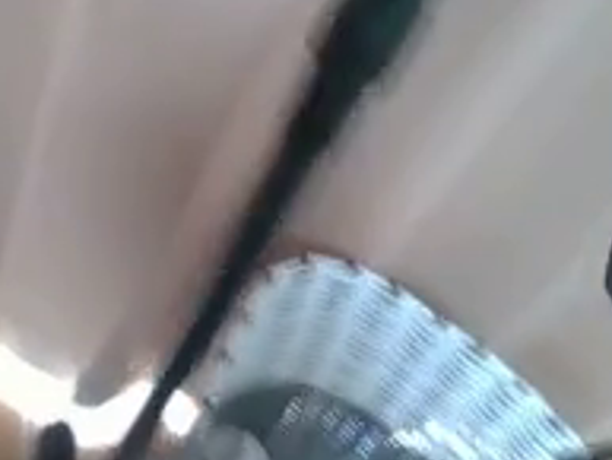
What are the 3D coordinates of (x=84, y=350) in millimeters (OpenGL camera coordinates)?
(-222, -121, -995)

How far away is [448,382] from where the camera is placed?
29.42 inches

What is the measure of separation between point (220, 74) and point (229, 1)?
66 mm

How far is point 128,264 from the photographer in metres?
0.865

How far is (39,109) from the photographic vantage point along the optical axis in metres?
0.695

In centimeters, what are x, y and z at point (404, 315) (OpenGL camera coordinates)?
(6.7, -6.1, -72.9)

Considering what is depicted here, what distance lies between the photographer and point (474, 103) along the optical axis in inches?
29.60

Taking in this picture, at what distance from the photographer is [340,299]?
726 mm

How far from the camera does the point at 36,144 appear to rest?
72.3cm

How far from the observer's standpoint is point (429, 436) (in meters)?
0.809

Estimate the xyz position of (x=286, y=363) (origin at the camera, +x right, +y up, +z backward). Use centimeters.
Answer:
(-1.6, -10.6, -80.6)

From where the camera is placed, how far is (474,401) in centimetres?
74.7

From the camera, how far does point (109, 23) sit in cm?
63.3
